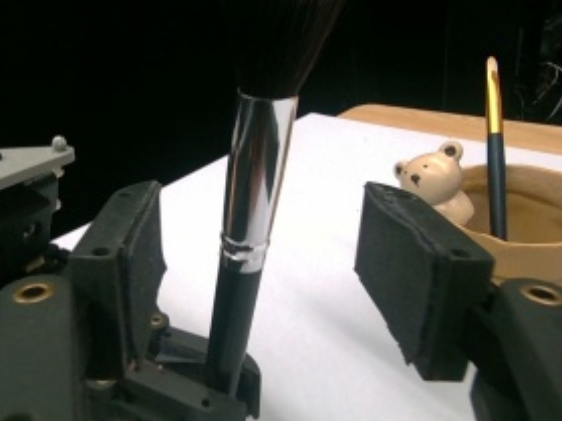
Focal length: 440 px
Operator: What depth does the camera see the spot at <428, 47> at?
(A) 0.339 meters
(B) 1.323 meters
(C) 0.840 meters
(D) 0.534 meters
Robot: B
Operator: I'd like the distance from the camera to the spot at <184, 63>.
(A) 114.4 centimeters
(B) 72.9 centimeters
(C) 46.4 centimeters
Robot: A
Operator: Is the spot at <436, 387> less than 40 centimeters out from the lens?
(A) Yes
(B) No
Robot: A
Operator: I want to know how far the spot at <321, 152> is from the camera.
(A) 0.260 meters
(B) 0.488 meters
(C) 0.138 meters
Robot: B
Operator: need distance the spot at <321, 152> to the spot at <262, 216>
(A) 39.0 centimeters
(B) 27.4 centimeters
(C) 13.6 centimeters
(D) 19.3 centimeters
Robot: A
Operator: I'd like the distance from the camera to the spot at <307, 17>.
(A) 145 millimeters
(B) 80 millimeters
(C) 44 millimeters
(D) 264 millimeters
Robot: B
